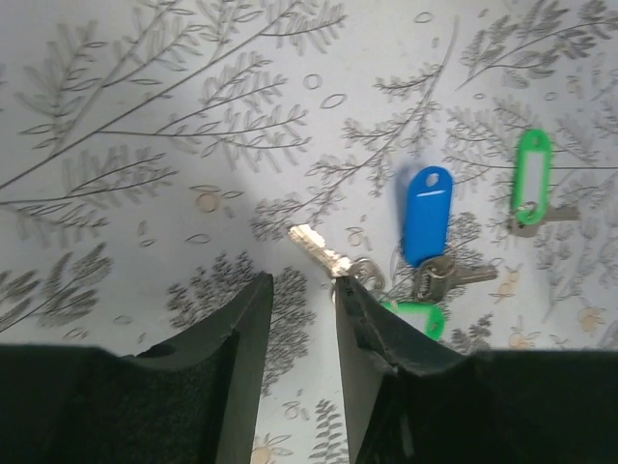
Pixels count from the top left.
(1) Leave the leftmost of the two items and take the other. Which one gets taken, the green tag @ (533, 164) or the silver key @ (438, 275)?
[1] the silver key [2] the green tag
Solution: 2
(2) If the photo is revealed on screen with a downward wipe, which of the blue-tagged key @ (430, 190) or the silver key @ (438, 275) shows up first?
[1] the blue-tagged key [2] the silver key
Solution: 1
(3) The green tag @ (533, 164) should sit in the middle of the final image. Adding canvas is not allowed, only trimming: which side, left or right?
[1] left [2] right
Solution: 1
